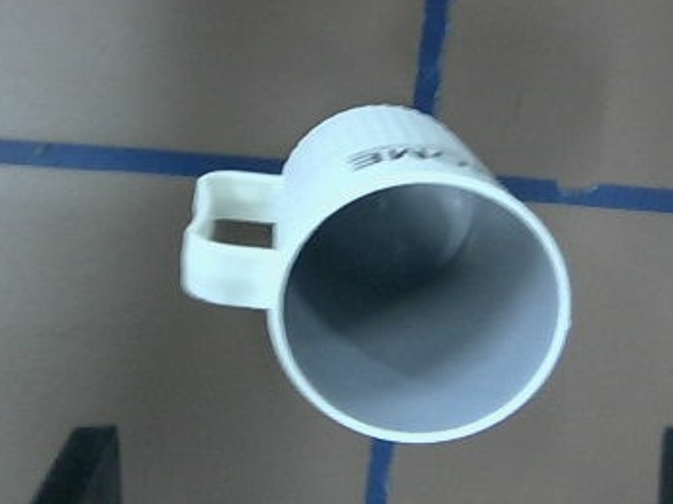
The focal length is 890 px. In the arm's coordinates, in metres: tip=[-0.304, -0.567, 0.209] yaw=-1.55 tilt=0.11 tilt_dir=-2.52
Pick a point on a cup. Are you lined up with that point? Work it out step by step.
Cup: at (409, 286)
Going straight down, the gripper lands at: (313, 163)
Error right in the picture ≈ 0.035 m
Error up in the picture ≈ -0.045 m
Picture right, in the arm's axes = (cos(yaw), sin(yaw)) = (cos(-1.55), sin(-1.55)) = (0.021, -1.000)
Picture up, in the arm's axes = (-sin(yaw), cos(yaw)) = (1.000, 0.021)
Move = error right * picture right + error up * picture up = 0.035 * (0.021, -1.000) + (-0.045) * (1.000, 0.021) = (-0.044, -0.036) m
Target = tip + move = (-0.304, -0.567) + (-0.044, -0.036) = (-0.348, -0.603) m
Length of the move = sqrt((-0.044)^2 + (-0.036)^2) = 0.057 m
Lined up (within 0.02 m)? 0.057 >= 0.02, so no
